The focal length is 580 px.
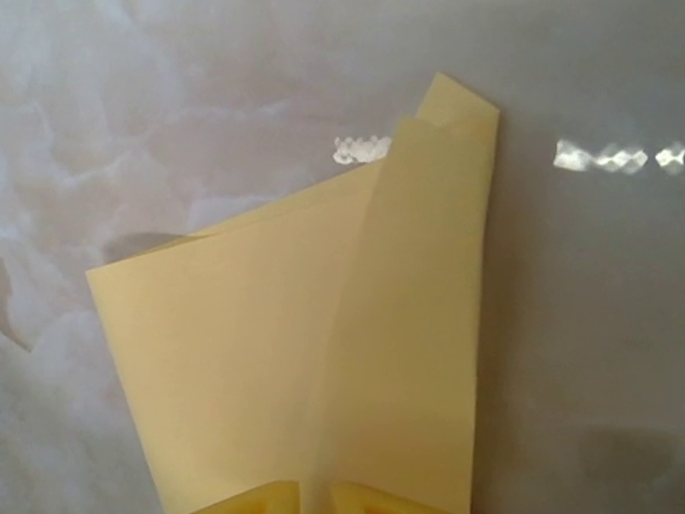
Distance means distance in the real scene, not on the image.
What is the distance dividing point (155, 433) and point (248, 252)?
0.050m

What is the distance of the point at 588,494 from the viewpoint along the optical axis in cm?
6.7

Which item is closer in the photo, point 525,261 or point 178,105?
point 525,261

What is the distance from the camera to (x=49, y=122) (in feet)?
0.369

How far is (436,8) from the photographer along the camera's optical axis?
2.60 inches

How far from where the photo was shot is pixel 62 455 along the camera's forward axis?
141 mm

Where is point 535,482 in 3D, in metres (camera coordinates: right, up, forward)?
(0.024, -0.028, 0.070)

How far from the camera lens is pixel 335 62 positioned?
0.244ft

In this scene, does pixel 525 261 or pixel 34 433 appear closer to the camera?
pixel 525 261

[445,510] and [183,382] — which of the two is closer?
[445,510]

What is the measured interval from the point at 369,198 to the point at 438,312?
17 millimetres

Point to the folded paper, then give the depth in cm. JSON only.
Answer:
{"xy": [286, 357], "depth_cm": 9.0}

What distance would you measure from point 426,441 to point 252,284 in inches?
1.39

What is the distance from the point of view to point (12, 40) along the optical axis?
0.114m

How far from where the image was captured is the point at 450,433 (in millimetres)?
76

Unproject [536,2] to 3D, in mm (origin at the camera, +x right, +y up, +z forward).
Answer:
(19, 26, 60)

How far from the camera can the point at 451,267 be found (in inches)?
2.81

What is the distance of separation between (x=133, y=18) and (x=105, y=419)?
0.083m
